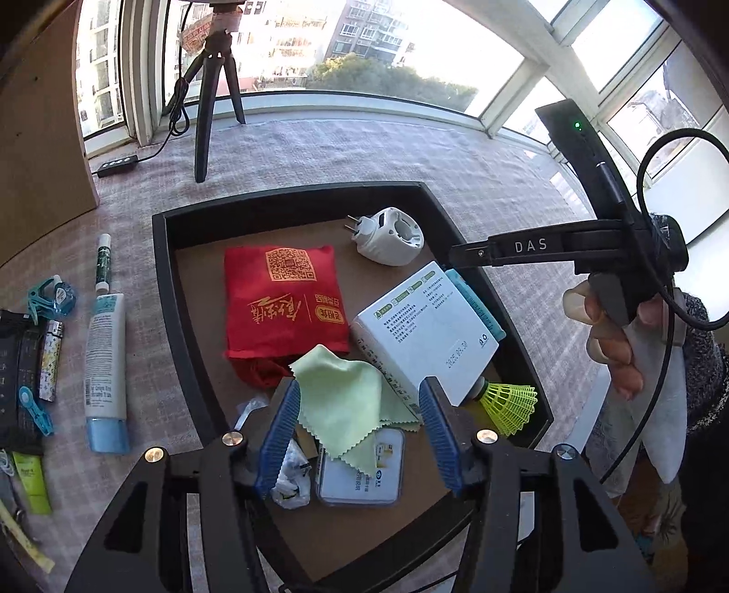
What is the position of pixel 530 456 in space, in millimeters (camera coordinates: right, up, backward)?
(50, -44, -64)

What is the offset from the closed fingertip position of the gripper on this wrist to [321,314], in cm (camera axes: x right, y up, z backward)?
(-3.0, 3.1, -8.6)

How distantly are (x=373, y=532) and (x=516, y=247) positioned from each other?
0.249m

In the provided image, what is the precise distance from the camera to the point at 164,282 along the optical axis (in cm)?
16.9

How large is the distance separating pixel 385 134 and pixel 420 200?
21.8 cm

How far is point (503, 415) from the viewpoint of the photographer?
256 mm

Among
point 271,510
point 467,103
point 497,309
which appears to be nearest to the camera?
point 271,510

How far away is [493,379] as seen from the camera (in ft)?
1.006

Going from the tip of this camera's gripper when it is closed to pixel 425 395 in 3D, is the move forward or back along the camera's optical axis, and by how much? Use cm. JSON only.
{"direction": "back", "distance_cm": 2.4}

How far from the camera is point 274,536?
13.2 cm

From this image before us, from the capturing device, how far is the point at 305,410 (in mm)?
189

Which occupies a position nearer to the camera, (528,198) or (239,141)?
(239,141)

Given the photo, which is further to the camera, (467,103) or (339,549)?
(467,103)

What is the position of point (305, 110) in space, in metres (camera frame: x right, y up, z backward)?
(-0.101, 0.358, -0.408)

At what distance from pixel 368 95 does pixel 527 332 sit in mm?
550

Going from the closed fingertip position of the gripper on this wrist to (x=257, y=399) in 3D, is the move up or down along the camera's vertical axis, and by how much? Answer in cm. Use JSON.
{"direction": "down", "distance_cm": 3.1}

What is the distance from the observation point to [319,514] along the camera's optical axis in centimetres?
18.4

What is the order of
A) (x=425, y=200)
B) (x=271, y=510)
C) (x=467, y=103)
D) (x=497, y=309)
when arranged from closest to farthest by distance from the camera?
1. (x=271, y=510)
2. (x=497, y=309)
3. (x=425, y=200)
4. (x=467, y=103)

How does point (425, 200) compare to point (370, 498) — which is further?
point (425, 200)

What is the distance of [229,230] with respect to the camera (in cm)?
24.4

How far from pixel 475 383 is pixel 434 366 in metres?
0.065

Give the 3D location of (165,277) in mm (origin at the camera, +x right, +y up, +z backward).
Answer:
(-144, 24, -171)

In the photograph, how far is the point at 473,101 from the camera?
0.596 meters

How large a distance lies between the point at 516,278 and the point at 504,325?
0.170 m

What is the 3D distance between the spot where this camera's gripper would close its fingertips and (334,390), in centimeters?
7.7

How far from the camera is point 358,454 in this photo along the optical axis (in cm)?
19.1

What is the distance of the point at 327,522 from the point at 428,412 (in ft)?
0.544
